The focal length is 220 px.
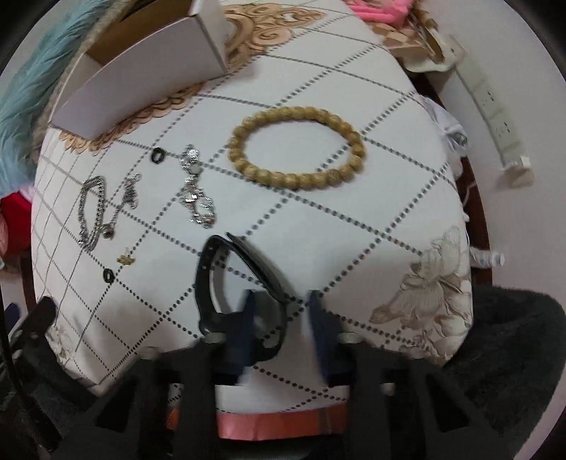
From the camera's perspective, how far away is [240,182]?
0.137 metres

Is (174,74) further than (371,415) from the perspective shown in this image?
Yes

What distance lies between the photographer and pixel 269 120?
13.4 cm

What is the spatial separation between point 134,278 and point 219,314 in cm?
8.4

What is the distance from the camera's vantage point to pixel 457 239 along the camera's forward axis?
116mm

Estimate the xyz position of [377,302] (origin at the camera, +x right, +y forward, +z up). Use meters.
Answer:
(0.061, 0.124, -0.039)

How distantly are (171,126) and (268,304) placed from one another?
158mm

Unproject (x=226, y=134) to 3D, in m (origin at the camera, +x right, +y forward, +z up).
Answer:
(-0.039, 0.139, 0.076)

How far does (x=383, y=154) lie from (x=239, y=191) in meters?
0.099

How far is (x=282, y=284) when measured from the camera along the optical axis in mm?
131

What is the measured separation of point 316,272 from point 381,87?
0.150m

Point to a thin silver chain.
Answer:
(196,193)

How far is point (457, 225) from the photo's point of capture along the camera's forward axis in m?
0.117

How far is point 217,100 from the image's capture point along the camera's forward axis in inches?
5.57

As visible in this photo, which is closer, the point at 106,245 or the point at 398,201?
the point at 398,201

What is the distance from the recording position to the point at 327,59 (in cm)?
13.2

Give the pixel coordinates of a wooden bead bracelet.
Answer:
(296, 154)

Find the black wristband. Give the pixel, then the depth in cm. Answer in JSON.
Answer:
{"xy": [240, 283], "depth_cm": 13.4}

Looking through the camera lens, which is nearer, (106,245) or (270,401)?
(270,401)

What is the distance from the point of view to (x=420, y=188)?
0.400 feet
